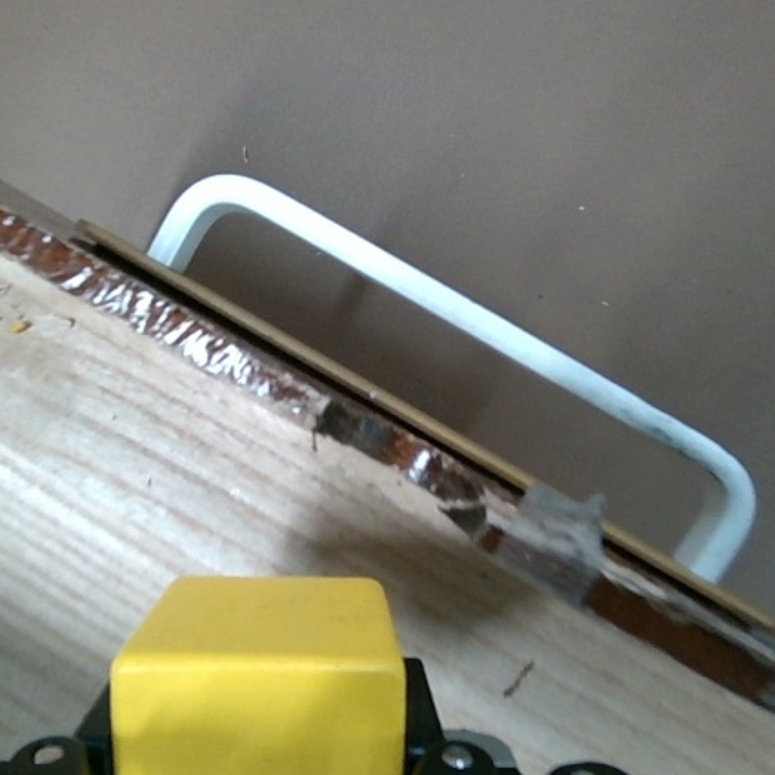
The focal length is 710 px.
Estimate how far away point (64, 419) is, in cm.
22.4
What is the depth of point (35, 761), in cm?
11.3
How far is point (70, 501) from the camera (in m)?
0.228
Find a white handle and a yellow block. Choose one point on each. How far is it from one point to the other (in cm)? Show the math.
White handle: at (721, 528), depth ≈ 17.4 cm
Yellow block: at (259, 686), depth ≈ 11.8 cm
Offset in the image plane ≈ 11.2 cm
Depth offset = 17.4 - 11.8 = 5.6 cm
Straight-line distance = √(offset in the image plane² + depth offset²) = √(11.2² + 5.6²) = 12.5 cm
